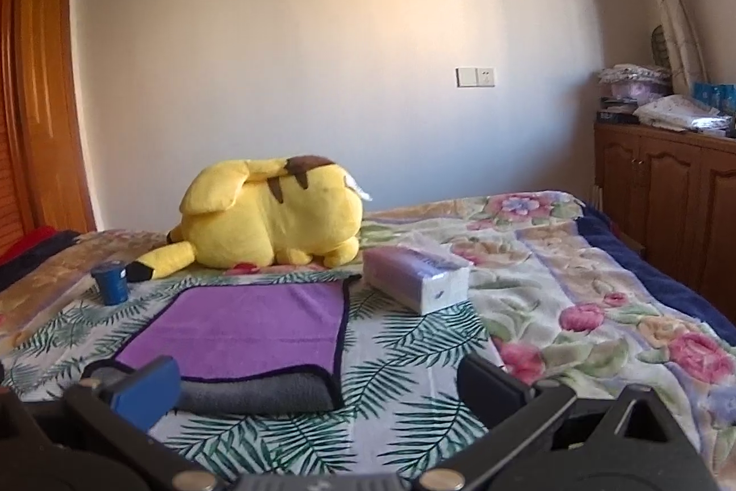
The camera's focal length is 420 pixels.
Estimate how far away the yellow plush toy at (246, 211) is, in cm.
88.5
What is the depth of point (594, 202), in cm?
160.7
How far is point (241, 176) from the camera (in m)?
0.839
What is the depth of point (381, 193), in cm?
183.8
